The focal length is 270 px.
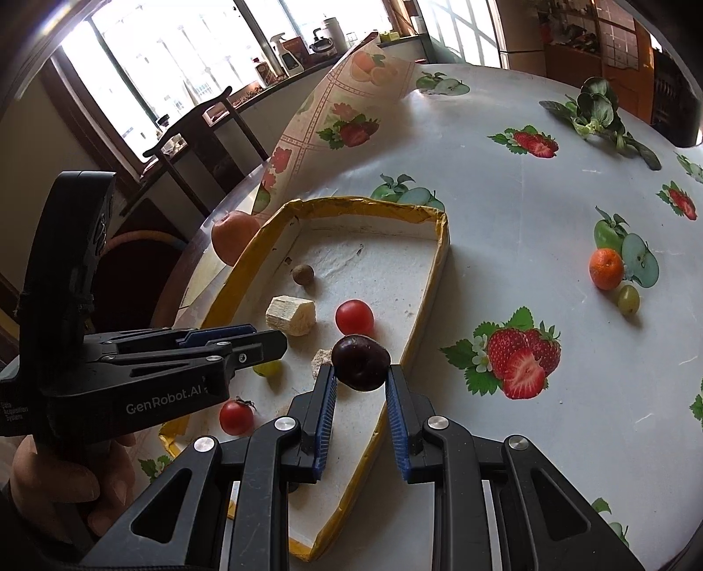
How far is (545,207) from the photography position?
0.211 metres

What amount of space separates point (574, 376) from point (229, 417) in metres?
0.273

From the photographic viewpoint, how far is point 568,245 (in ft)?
0.629

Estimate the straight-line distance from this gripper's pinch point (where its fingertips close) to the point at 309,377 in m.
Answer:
0.102

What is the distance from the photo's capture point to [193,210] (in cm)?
99.4

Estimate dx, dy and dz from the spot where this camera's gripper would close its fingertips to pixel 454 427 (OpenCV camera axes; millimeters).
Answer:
(28, 2, -57)

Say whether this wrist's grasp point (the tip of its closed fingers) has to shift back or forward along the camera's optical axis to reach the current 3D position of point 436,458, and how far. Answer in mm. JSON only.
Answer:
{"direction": "back", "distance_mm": 65}

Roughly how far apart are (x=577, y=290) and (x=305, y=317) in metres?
0.241

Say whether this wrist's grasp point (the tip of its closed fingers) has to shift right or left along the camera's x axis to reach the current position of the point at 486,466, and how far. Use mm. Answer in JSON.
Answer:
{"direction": "right", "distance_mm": 35}

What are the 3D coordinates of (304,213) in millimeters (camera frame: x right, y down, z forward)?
(-62, -100, 289)

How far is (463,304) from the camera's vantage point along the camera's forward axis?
0.209 metres

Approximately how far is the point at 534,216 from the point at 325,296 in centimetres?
22.3

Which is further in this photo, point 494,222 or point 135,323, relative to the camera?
point 135,323

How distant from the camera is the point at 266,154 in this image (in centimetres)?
104.8

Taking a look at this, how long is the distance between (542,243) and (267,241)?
0.280 meters

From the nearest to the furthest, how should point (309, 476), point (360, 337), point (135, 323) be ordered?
point (309, 476) → point (360, 337) → point (135, 323)

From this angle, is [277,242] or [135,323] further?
[135,323]

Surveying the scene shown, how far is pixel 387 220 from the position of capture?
25.8 cm

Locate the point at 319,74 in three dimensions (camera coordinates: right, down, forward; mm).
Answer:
(-189, -1080, 938)

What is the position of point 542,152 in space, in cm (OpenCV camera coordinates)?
(21.9, -17.9, 23.0)

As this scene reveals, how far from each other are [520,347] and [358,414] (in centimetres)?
13.2

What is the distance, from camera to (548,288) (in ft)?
0.614

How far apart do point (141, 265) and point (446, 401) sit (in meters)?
1.368

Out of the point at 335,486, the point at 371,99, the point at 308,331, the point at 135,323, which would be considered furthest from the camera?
the point at 135,323

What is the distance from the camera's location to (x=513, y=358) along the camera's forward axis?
0.174 m

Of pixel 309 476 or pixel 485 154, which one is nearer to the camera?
pixel 309 476

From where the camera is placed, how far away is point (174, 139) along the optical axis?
2.665 feet
